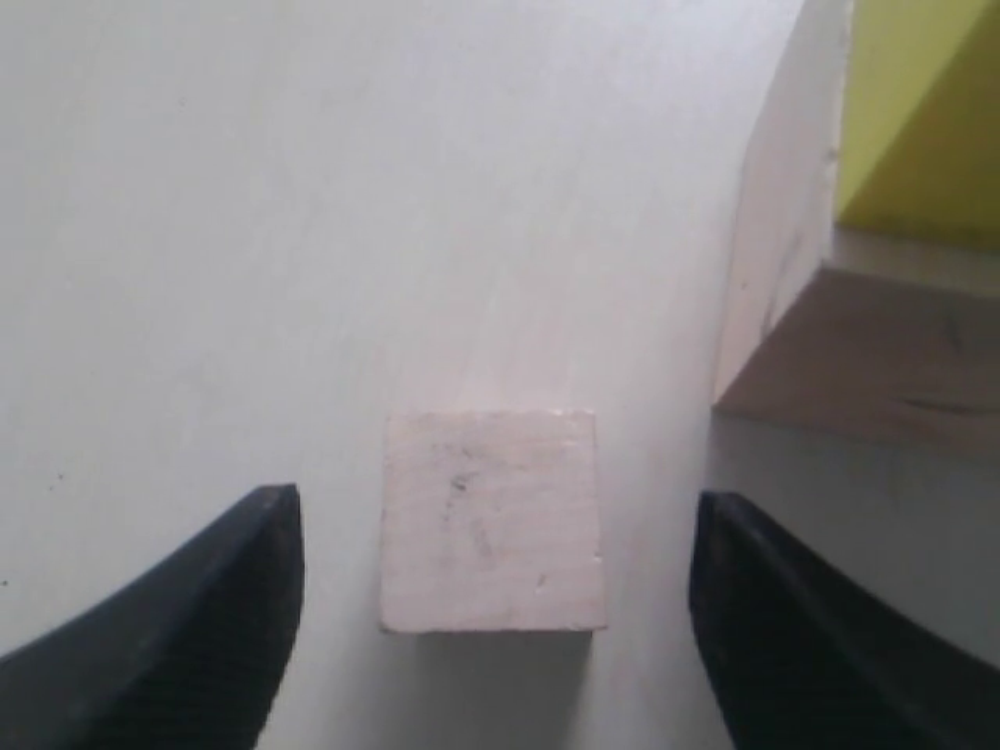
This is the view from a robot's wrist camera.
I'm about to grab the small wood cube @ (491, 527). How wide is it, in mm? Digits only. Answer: 39
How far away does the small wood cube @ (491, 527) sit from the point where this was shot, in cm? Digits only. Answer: 14
